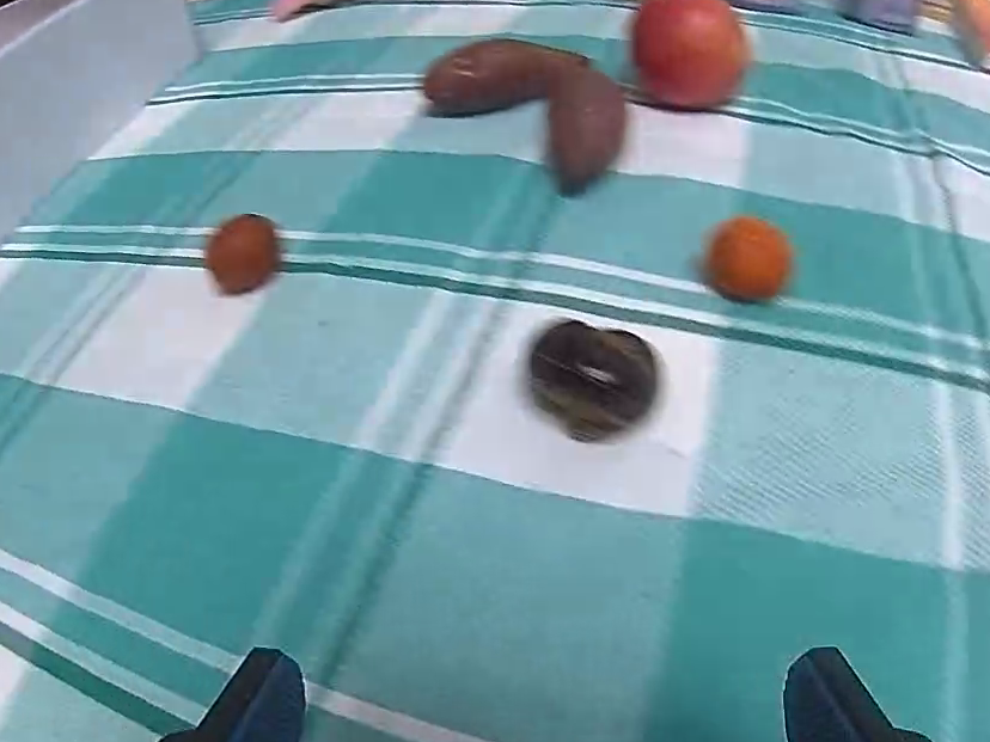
Sliding the small reddish fruit at (242, 251) straight sideways in the image until it meets the red apple, which direction would it travel: left or right?
Answer: Right.
If a scanner swept across the photo starting from its left edge, which would it reach first, the red apple or the small reddish fruit at (242, 251)?
Answer: The small reddish fruit.
If a label said the red apple is longer than the small reddish fruit at (242, 251), would the label be inaccurate?
Answer: No.
